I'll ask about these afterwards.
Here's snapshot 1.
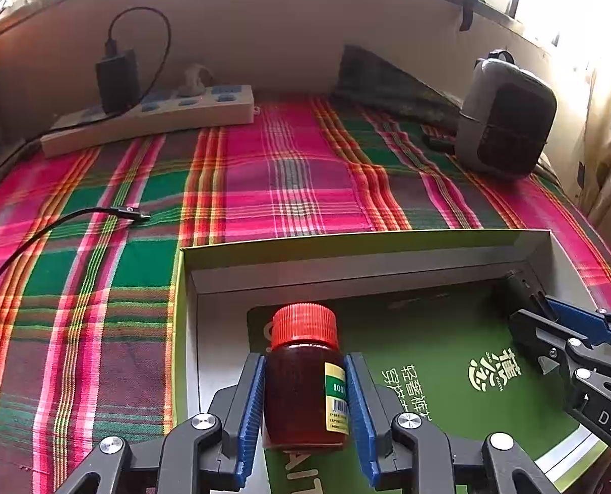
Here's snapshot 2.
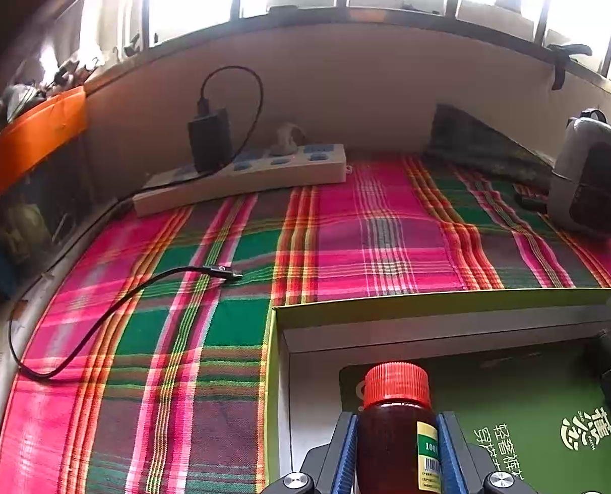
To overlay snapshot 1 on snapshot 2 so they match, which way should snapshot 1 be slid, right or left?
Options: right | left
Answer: right
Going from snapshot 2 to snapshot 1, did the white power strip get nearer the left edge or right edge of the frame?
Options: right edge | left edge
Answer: left edge
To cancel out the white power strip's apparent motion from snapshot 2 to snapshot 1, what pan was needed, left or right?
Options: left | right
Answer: left
